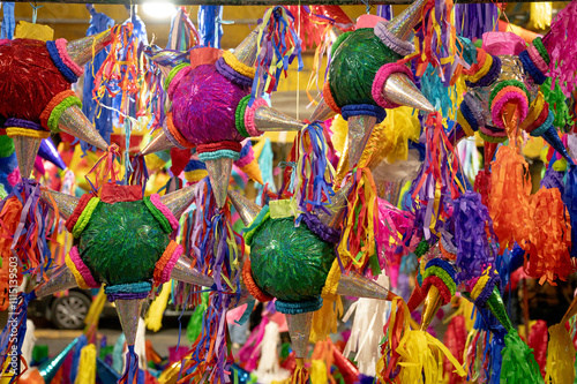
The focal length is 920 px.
What's the actual width across the crepe paper fringe at (x=435, y=181) (m)?
0.15 m
Looking at this photo, what's the depth of the paper cone at (x=362, y=287) (m)?
2.81 m
What's the camera's distance to the crepe paper fringe at (x=435, y=181) (m)?
2.75 m
Give an estimate of the overall length of the crepe paper fringe at (x=435, y=181). (in m)
0.38 m
